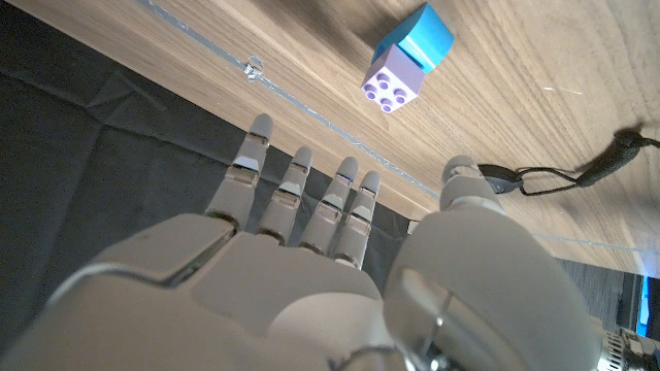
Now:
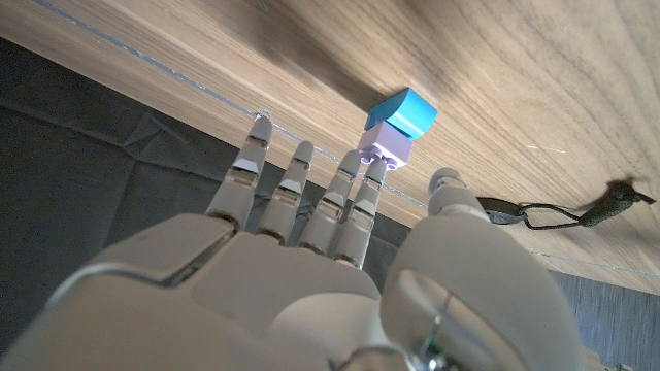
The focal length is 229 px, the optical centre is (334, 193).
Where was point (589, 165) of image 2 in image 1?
[602, 109]
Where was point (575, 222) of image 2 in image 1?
[572, 184]
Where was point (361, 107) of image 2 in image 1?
[368, 43]
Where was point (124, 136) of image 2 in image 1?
[88, 95]
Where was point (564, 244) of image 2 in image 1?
[549, 218]
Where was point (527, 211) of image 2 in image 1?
[524, 177]
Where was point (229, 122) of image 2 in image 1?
[213, 79]
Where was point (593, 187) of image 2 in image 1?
[598, 139]
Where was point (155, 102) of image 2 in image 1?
[126, 55]
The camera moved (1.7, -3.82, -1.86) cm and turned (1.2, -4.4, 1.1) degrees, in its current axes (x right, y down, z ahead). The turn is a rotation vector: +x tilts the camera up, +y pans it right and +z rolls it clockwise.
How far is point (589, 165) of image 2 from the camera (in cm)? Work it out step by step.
Match in image 1: (602, 109)
Lens distortion: small, but non-square pixels can throw off triangulation
Estimated depth ~ 17.5 cm
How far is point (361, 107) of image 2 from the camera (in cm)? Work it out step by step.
Match in image 1: (368, 43)
Lens distortion: small, but non-square pixels can throw off triangulation
Estimated depth ~ 20.7 cm
